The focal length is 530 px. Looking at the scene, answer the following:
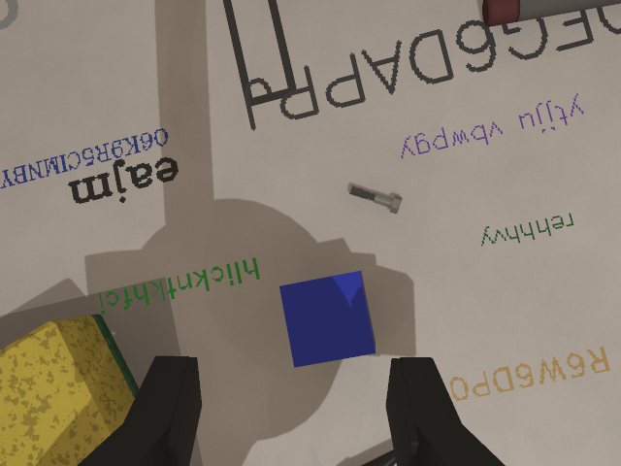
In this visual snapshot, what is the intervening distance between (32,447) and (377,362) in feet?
0.428

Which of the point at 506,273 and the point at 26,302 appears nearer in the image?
the point at 506,273

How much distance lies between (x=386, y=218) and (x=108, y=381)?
12.6 cm

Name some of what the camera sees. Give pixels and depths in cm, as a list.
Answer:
- bolt (378, 198): 21.2 cm
- block (328, 318): 18.7 cm
- sponge (61, 392): 18.9 cm

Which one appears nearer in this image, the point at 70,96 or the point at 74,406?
the point at 74,406

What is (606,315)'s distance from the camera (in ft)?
0.668

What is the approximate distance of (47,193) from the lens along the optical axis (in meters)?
0.234

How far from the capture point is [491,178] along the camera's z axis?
21.2 centimetres

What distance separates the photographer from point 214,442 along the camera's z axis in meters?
0.218

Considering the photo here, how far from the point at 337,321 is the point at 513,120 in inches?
4.26

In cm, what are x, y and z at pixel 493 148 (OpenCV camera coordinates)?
(7.3, -3.4, 21.3)

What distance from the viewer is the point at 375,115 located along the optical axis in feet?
0.721

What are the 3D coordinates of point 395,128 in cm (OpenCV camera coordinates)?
(3.5, -4.3, 21.8)

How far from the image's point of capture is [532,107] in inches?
8.36

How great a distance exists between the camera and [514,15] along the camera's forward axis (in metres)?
0.207

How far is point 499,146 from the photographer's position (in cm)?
21.3

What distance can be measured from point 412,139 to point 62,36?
163 mm

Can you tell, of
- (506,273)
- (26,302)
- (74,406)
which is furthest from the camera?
(26,302)
